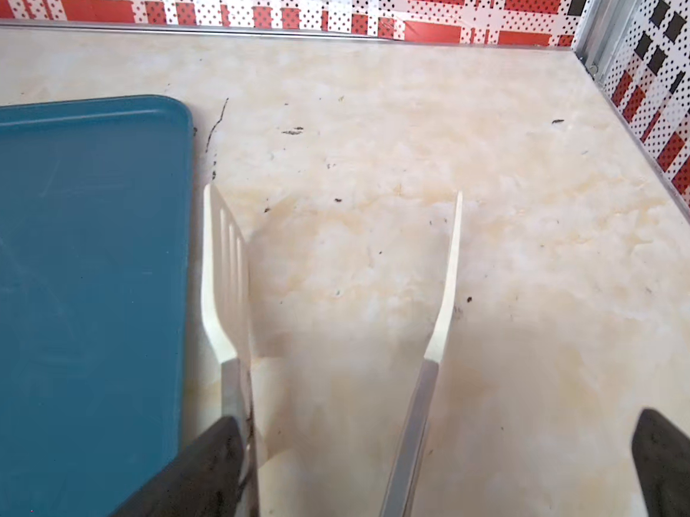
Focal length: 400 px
In terms of distance to the camera, between the spot at x=267, y=293 and the spot at x=33, y=479 the larger belongs to the spot at x=267, y=293.
In this image, the depth of the spot at x=99, y=144 is roughly 313 mm.
The spot at x=273, y=22 is at a depth of 452 mm.
The distance between the lens and the spot at x=561, y=426 is 190 mm.
Between the spot at x=488, y=241 and the spot at x=350, y=397, the lens is nearest to the spot at x=350, y=397.
From the spot at x=561, y=426 to the spot at x=267, y=293 it is 171 mm.
The distance of the spot at x=350, y=397 from the spot at x=273, y=22 is about 406 mm.
